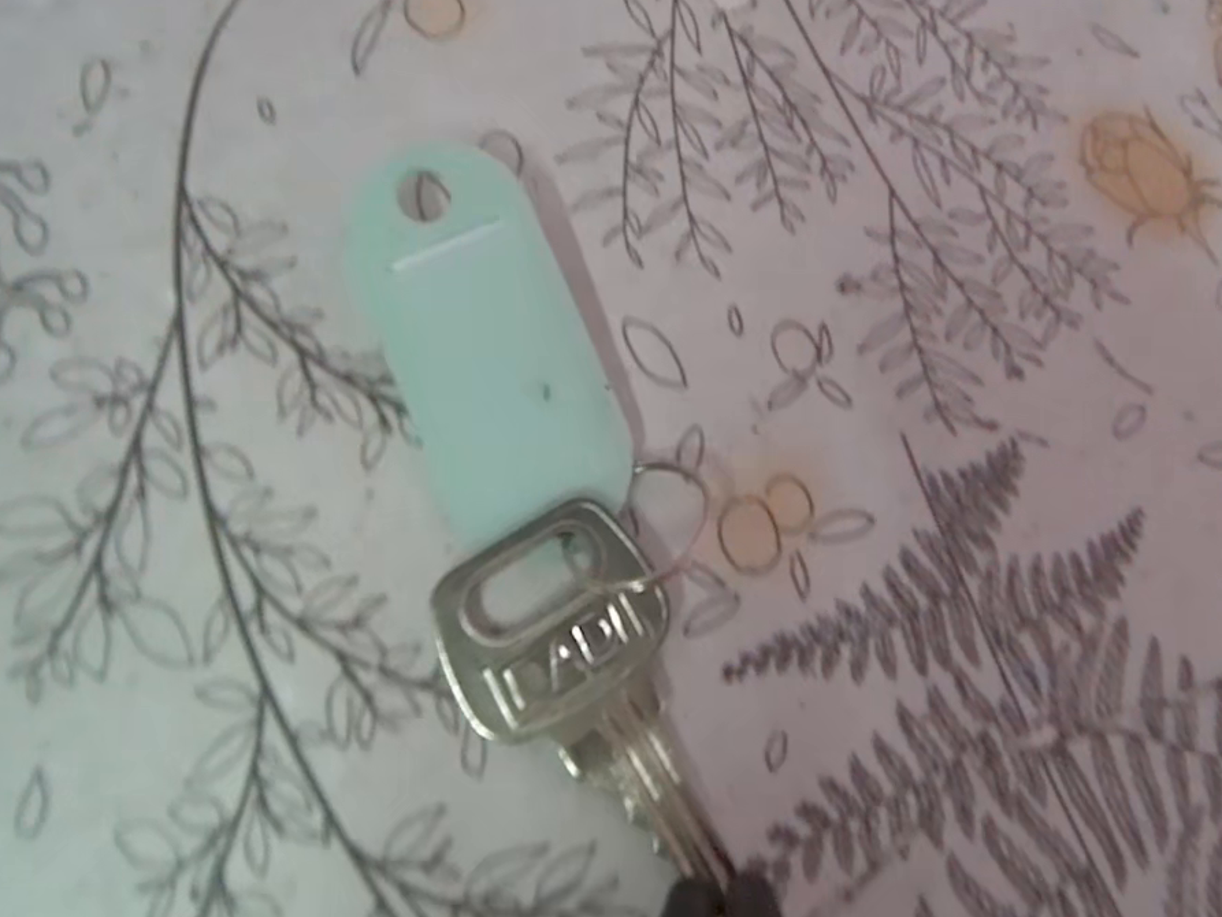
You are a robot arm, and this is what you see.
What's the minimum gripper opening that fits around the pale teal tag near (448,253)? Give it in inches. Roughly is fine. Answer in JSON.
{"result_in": 1}
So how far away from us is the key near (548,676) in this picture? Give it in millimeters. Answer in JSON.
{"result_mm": 102}
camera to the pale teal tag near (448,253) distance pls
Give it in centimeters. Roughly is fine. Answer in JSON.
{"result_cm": 12}
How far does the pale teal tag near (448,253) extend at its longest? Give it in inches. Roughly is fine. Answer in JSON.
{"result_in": 2}
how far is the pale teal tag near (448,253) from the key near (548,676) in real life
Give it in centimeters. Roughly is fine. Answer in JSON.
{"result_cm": 5}
